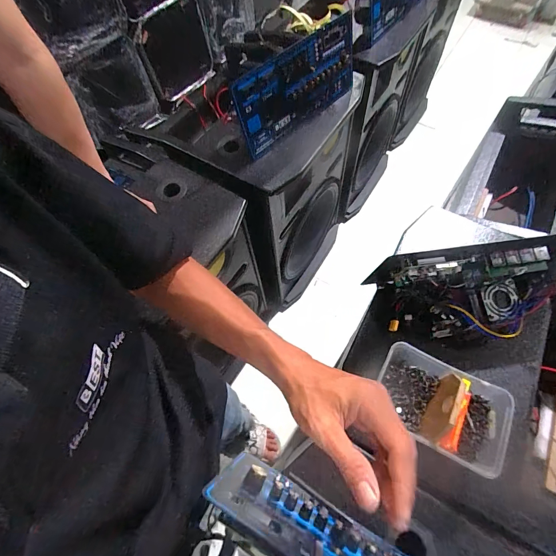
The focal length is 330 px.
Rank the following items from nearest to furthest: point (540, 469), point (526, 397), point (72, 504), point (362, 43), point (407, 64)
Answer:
point (72, 504)
point (526, 397)
point (540, 469)
point (362, 43)
point (407, 64)

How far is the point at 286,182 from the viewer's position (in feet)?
2.51

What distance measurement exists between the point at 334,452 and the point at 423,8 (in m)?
1.36

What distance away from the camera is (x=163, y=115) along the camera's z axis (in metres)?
1.42

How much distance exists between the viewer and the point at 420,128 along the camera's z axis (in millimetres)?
1781

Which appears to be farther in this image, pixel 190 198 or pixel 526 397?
pixel 190 198

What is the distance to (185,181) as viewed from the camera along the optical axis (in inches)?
29.43

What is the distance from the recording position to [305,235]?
1.21 meters

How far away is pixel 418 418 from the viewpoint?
1.656ft

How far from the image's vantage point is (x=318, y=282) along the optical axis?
1475 millimetres

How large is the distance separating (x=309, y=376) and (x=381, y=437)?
74 mm

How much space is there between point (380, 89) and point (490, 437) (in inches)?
42.41

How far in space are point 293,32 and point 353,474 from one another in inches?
46.14

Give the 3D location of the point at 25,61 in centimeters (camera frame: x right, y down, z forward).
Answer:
(-37.4, -32.2, 47.9)

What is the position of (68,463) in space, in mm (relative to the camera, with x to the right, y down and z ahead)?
(-141, 124, 240)

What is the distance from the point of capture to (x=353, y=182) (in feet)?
4.65

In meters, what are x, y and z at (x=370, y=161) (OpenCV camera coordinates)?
(0.427, -0.539, 1.464)

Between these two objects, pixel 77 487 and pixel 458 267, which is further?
pixel 458 267

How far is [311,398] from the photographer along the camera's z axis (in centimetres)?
29.0

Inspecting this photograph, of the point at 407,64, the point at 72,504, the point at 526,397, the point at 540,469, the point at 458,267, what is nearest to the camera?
the point at 72,504

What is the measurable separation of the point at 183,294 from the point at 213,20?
148.3 cm

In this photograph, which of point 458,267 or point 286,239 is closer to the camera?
point 458,267

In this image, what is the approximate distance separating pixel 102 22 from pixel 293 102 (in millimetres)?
791
